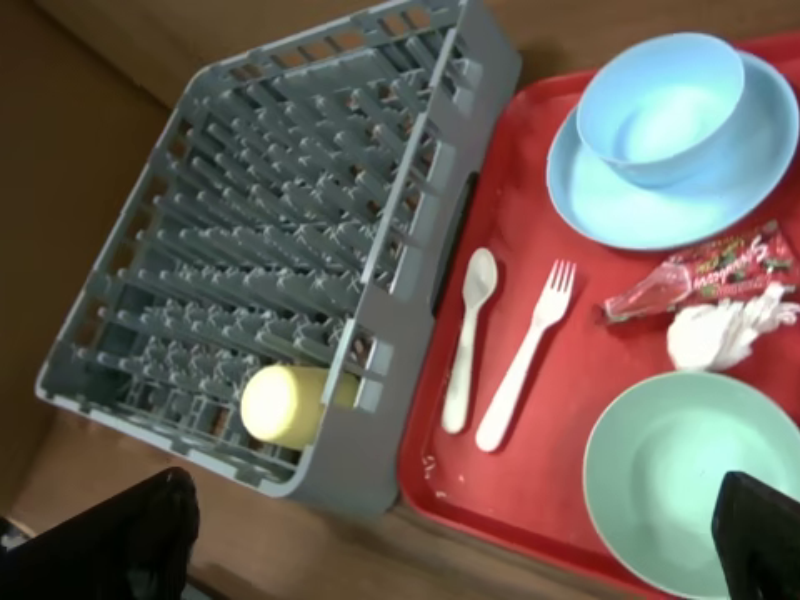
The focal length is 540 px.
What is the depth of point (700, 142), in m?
0.364
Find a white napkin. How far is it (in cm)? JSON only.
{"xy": [714, 332], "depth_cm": 33.6}
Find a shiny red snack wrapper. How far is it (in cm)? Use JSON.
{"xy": [724, 269], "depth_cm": 36.8}
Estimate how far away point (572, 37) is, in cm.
54.9
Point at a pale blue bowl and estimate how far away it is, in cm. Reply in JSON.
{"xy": [662, 97], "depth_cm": 44.1}
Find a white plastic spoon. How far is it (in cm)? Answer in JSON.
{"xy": [480, 280], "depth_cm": 46.7}
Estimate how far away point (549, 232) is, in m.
0.462
